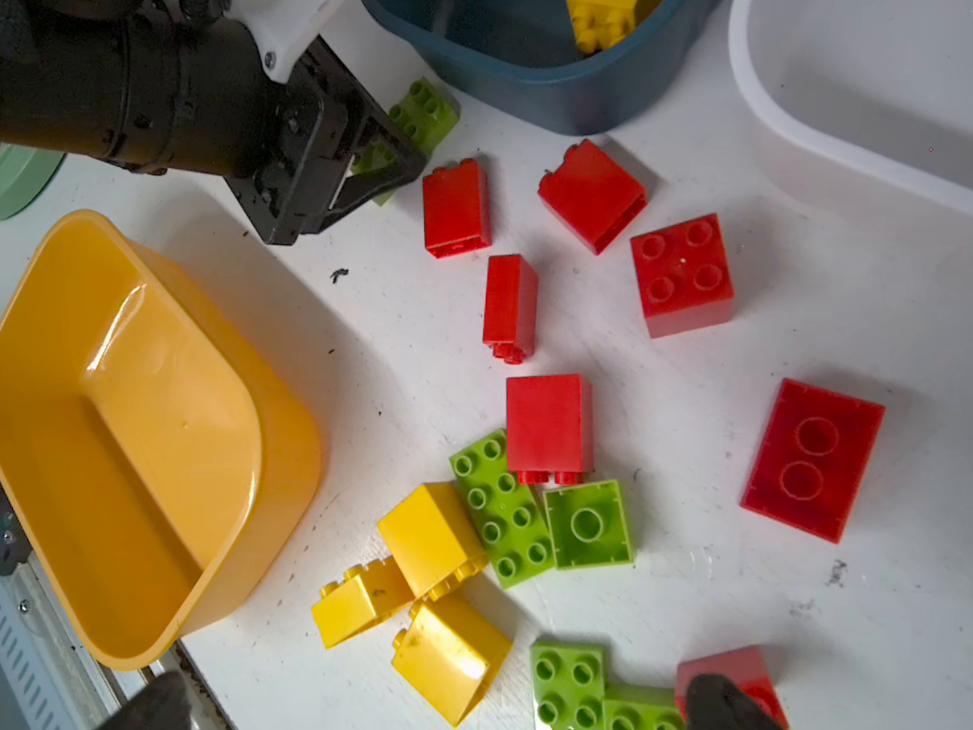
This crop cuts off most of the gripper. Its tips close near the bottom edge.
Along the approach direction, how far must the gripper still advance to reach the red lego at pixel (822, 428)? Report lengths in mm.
Something like 112 millimetres.
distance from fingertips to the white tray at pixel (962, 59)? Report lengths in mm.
288 millimetres away.
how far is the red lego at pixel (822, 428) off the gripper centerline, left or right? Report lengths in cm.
About 14.5 centimetres to the right.
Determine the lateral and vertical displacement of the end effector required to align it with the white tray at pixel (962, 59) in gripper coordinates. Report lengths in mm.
Go 204 millimetres to the right and 103 millimetres up.
